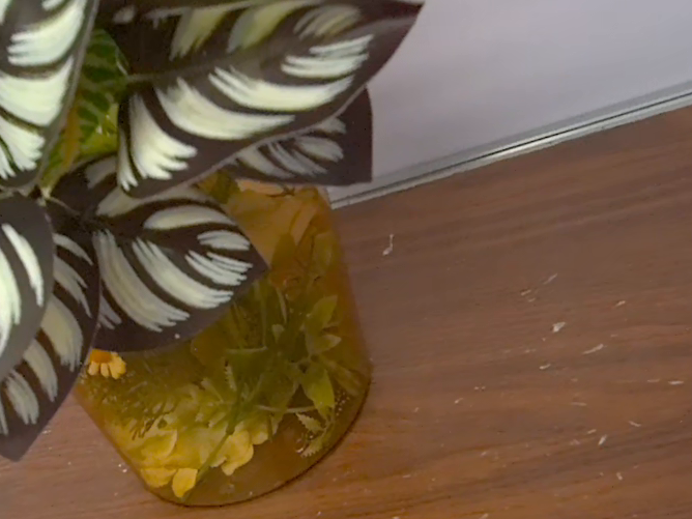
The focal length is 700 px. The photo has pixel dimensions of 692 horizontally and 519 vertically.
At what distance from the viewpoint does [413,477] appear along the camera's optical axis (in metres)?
0.317

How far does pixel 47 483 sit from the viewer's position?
38.5cm

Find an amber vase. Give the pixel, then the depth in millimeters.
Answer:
(241, 382), 303 millimeters

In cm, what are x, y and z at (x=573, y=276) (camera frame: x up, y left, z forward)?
(-1.3, -11.1, 39.5)

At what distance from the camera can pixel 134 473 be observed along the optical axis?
1.210 ft

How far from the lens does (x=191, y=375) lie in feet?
0.958

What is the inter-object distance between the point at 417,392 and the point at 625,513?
10.9cm

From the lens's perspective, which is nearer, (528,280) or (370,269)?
(528,280)

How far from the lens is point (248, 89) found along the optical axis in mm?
142

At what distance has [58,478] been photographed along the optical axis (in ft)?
1.266

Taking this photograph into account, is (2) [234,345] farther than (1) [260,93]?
Yes

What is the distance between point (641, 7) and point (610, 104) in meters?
0.052

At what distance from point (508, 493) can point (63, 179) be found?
0.728 ft

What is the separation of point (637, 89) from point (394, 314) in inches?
8.38

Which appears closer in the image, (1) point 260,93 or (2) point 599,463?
(1) point 260,93

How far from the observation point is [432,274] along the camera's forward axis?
16.94 inches

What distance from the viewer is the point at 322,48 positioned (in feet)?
0.472

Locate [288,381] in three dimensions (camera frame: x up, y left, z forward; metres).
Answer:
(-0.052, 0.026, 0.314)
